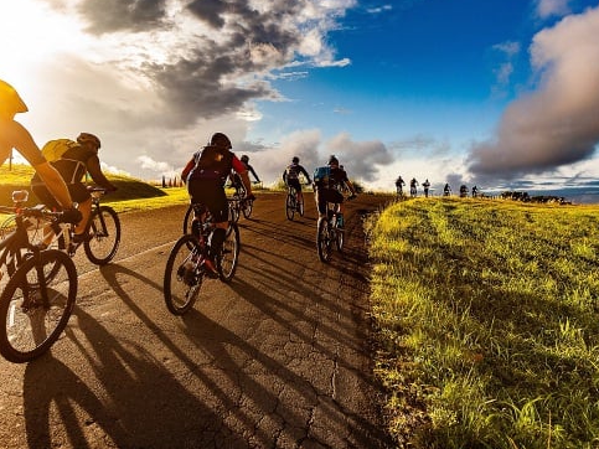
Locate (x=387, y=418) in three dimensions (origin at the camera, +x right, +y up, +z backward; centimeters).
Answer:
(75, -165, -330)

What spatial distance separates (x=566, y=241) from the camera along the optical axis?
43.6ft

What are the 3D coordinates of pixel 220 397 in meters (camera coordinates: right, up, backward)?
(-0.71, -1.55, -3.49)

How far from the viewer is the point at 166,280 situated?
5083 millimetres

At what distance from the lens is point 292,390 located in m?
3.68

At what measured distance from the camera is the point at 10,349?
3.76 meters

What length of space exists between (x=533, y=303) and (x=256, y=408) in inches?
202

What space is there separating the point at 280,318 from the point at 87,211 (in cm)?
444

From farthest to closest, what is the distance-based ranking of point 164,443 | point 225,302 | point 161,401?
point 225,302
point 161,401
point 164,443

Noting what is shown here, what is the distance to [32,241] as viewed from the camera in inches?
246

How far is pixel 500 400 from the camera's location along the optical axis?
345 cm

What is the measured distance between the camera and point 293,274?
7831 mm

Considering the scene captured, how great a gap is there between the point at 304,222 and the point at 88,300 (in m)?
10.4

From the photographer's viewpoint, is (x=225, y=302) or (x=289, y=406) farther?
(x=225, y=302)

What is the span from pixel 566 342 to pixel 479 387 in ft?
6.54

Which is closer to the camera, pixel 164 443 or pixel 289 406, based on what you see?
pixel 164 443

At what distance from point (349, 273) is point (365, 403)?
15.6 ft

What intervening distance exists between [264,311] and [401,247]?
5.51 m

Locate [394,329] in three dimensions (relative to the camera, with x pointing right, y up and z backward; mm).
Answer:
(1277, -1401, -5179)

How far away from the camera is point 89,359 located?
160 inches

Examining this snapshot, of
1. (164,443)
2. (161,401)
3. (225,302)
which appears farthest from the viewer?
(225,302)

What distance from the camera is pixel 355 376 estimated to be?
399 cm

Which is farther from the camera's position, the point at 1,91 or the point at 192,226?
the point at 192,226
